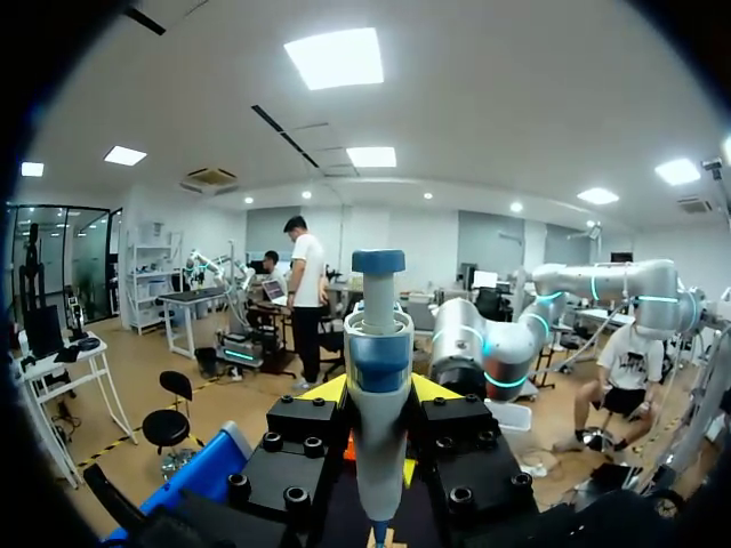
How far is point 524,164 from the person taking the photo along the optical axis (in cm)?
243.5

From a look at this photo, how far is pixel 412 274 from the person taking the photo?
17.526ft

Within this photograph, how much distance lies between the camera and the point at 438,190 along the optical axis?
12.701 feet

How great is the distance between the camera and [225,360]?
232.7cm

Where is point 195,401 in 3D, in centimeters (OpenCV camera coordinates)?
(-160.5, 103.1, 152.0)

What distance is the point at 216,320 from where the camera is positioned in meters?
4.013

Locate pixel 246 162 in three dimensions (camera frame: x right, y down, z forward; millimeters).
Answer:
(-1859, -1744, 2767)

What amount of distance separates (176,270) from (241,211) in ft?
8.880

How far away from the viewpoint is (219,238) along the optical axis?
4900 millimetres

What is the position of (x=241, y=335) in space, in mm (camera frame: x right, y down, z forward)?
(-1593, 589, 2503)

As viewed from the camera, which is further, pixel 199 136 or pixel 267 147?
pixel 267 147

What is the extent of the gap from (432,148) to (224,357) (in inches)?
136.93

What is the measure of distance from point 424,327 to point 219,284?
86.68 inches

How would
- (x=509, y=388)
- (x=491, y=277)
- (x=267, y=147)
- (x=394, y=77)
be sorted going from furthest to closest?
(x=491, y=277)
(x=267, y=147)
(x=394, y=77)
(x=509, y=388)

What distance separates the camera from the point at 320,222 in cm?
545.7

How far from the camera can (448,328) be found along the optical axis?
433 mm

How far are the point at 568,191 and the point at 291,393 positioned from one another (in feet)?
15.609

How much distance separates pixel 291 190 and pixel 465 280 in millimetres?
4032

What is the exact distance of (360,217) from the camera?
17.334 ft

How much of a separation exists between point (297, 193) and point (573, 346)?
17.691 ft

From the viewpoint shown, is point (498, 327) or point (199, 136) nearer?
point (498, 327)

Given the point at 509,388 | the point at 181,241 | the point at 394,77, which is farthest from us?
the point at 181,241

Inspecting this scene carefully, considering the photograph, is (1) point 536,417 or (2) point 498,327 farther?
(1) point 536,417
